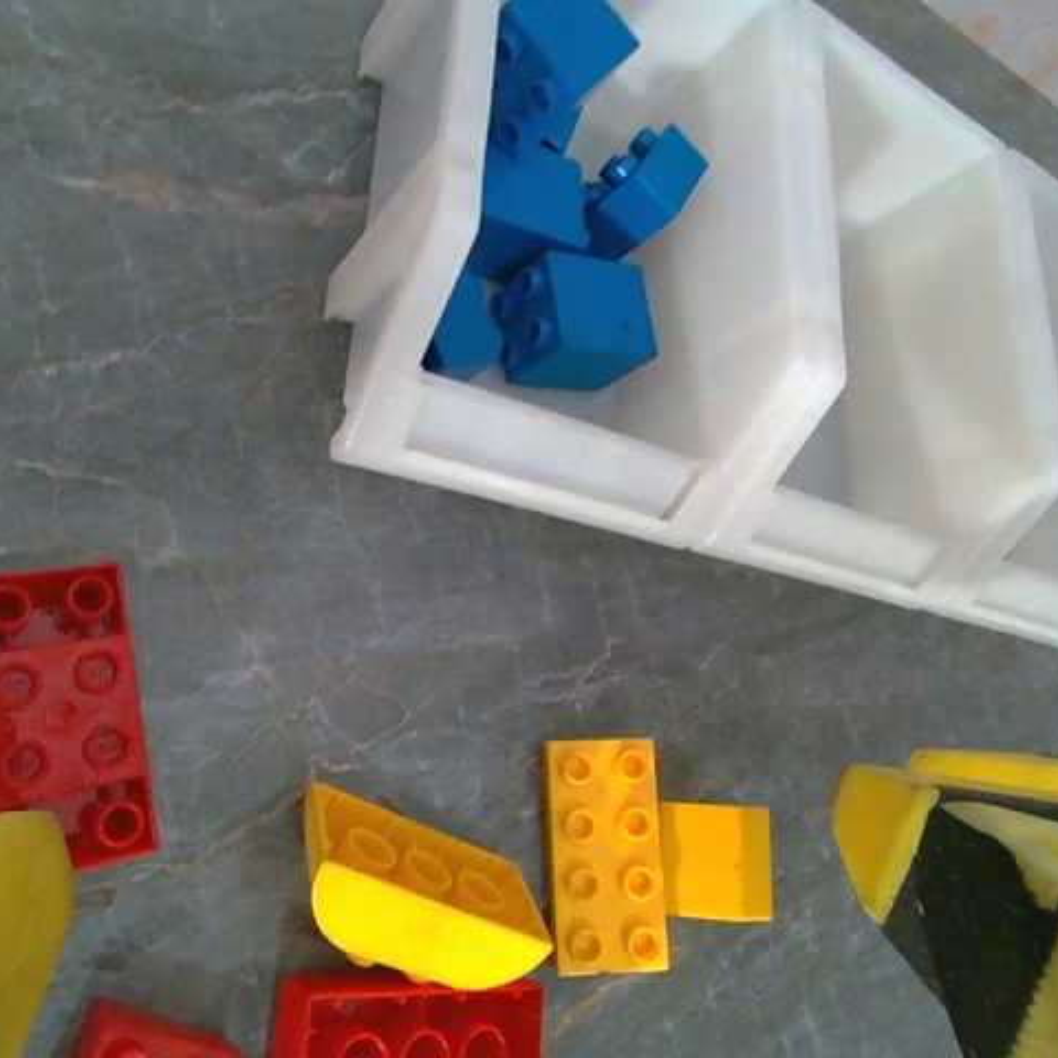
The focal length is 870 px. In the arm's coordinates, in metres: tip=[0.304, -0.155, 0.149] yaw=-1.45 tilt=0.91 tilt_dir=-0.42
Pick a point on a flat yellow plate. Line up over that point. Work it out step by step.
Flat yellow plate: pixel (605, 854)
Going straight down, the gripper lands at: (175, 818)
Offset right in the image ≈ 0.115 m
Offset up in the image ≈ -0.012 m
Image right, in the arm's axes = (cos(yaw), sin(yaw)) = (cos(-1.45), sin(-1.45)) = (0.121, -0.993)
Image up, in the arm's axes = (-sin(yaw), cos(yaw)) = (0.993, 0.121)
Move = offset right × image right + offset up × image up = 0.115 × (0.121, -0.993) + (-0.012) × (0.993, 0.121) = (0.002, -0.116) m
New position = tip + move = (0.304, -0.155) + (0.002, -0.116) = (0.306, -0.271) m
Distance to move = √(0.002² + (-0.116)²) = 0.116 m
Lined up before the move (within 0.02 m)? 0.116 ≥ 0.02, so no
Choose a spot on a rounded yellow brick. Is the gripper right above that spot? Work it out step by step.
Rounded yellow brick: pixel (422, 893)
Going straight down, the gripper lands at: (175, 818)
Offset right in the image ≈ 0.046 m
Offset up in the image ≈ -0.017 m
Image right, in the arm's axes = (cos(yaw), sin(yaw)) = (cos(-1.45), sin(-1.45)) = (0.121, -0.993)
Image up, in the arm's axes = (-sin(yaw), cos(yaw)) = (0.993, 0.121)
Move = offset right × image right + offset up × image up = 0.046 × (0.121, -0.993) + (-0.017) × (0.993, 0.121) = (-0.011, -0.048) m
New position = tip + move = (0.304, -0.155) + (-0.011, -0.048) = (0.293, -0.203) m
Distance to move = √((-0.011)² + (-0.048)²) = 0.049 m
Lined up (within 0.02 m)? 0.049 ≥ 0.02, so no
